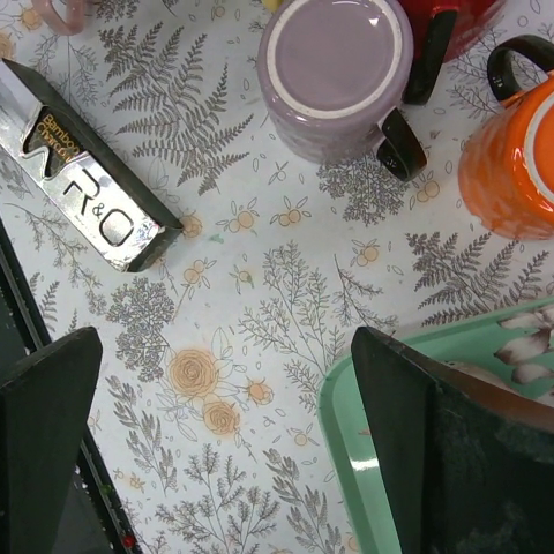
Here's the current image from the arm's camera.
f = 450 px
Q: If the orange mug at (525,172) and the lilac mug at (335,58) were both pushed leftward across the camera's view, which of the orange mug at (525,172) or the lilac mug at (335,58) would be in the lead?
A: The lilac mug
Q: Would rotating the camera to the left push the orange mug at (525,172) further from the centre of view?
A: Yes
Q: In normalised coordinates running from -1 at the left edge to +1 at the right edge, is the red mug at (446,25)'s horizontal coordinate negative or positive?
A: Positive
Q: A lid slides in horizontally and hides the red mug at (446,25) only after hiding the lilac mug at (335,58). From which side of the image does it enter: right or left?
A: Left
